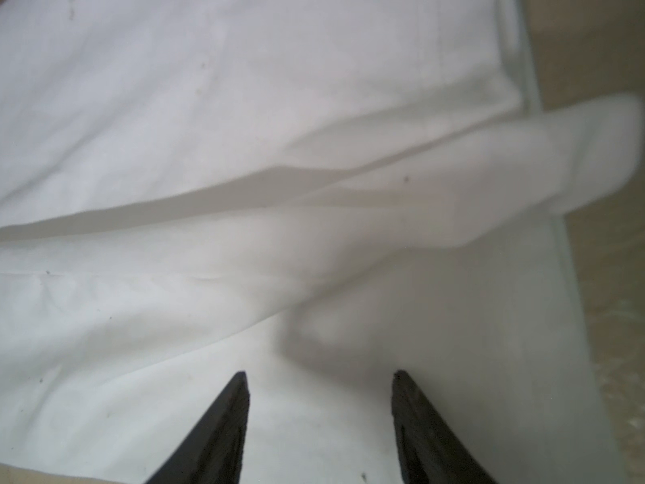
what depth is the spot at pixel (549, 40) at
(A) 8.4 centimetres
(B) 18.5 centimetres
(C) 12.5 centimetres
A
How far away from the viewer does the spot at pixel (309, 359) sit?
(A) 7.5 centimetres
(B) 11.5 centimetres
B
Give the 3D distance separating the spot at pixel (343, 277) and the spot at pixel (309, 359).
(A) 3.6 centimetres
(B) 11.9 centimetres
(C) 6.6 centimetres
A
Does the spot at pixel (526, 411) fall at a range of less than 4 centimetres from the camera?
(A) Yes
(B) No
B
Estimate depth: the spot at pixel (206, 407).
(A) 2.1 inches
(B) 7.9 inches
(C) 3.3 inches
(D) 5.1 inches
D
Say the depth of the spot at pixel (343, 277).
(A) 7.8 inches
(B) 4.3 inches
B
